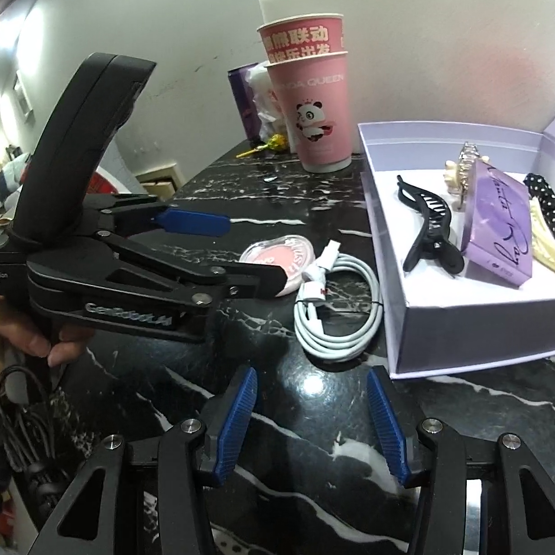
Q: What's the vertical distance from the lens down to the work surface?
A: The camera is 13.4 centimeters above the work surface.
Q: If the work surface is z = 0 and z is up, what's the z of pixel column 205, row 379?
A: Measured up from the work surface, pixel column 205, row 379 is at 0.0 centimeters.
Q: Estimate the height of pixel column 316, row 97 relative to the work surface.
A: Measured up from the work surface, pixel column 316, row 97 is at 9.1 centimeters.
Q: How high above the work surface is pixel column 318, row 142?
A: Relative to the work surface, the height of pixel column 318, row 142 is 4.0 centimeters.
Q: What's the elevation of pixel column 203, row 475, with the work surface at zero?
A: Pixel column 203, row 475 is 6.4 centimeters above the work surface.
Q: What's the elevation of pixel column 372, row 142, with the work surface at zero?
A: Pixel column 372, row 142 is 3.8 centimeters above the work surface.
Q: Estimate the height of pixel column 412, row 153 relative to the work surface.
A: Pixel column 412, row 153 is 2.3 centimeters above the work surface.
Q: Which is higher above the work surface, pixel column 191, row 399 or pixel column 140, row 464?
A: Of pixel column 191, row 399 and pixel column 140, row 464, pixel column 140, row 464 is higher.
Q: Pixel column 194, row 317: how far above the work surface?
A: Pixel column 194, row 317 is 6.1 centimeters above the work surface.
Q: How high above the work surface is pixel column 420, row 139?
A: Measured up from the work surface, pixel column 420, row 139 is at 3.9 centimeters.
